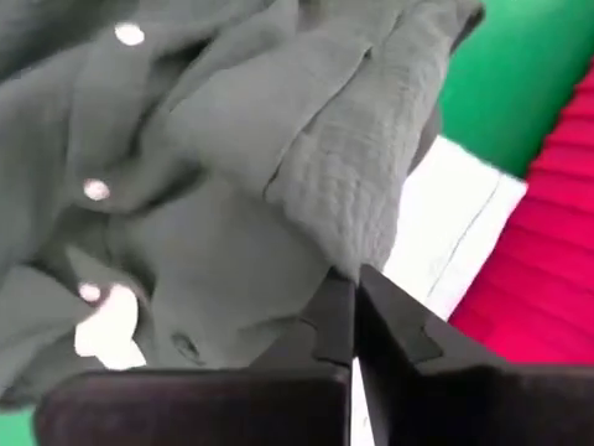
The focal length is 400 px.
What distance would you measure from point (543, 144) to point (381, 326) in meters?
0.459

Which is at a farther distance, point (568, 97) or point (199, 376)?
point (568, 97)

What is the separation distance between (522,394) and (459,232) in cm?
33.9

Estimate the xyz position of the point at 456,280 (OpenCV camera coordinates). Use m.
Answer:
(0.146, 0.053, 0.365)

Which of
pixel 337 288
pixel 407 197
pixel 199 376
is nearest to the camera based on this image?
pixel 199 376

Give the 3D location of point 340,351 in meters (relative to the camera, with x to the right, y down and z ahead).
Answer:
(0.007, 0.020, 0.063)

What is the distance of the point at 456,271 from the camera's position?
36.2 cm

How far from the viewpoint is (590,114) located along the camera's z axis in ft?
1.259

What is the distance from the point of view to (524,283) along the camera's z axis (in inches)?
14.26

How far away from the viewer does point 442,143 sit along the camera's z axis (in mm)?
332

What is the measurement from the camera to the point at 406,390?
63mm

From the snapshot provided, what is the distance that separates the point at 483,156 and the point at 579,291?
0.158 m

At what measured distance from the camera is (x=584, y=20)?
413mm

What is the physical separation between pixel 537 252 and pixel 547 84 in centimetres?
18.6

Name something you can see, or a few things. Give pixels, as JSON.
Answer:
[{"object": "dark green garment", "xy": [338, 242]}]

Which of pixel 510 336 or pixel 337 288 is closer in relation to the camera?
pixel 337 288

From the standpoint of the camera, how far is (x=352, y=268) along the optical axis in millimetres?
101

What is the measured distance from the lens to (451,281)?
1.194 ft
